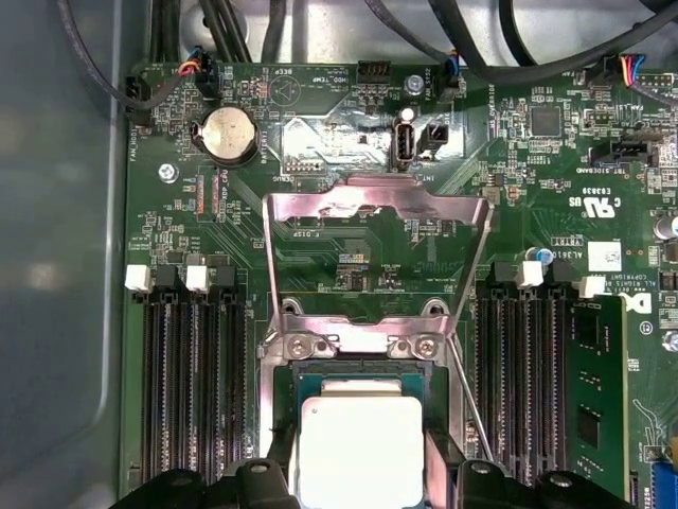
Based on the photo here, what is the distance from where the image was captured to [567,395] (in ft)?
0.502

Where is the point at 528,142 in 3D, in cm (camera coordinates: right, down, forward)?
(7.5, -4.5, 16.3)

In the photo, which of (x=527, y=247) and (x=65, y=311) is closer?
(x=65, y=311)

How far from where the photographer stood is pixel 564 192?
6.40 inches

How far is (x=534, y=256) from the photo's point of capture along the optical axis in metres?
0.161

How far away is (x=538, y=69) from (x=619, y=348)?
0.338ft

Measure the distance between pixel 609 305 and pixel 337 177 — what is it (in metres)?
0.103

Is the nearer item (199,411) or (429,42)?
(199,411)

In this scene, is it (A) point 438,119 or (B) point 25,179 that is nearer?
(B) point 25,179

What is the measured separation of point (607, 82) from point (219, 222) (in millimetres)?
160

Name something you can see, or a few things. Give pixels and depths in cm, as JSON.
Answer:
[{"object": "cpu", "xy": [360, 446], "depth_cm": 14.4}]

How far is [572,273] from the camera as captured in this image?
14.2 centimetres

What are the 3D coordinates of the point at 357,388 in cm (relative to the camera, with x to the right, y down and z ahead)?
(0.7, 4.6, 15.0)

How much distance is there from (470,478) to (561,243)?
0.330 feet

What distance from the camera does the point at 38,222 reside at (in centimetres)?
11.7

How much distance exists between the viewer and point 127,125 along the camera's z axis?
16.2cm

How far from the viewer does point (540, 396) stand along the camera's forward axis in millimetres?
155

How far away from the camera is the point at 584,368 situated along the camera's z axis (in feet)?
0.475
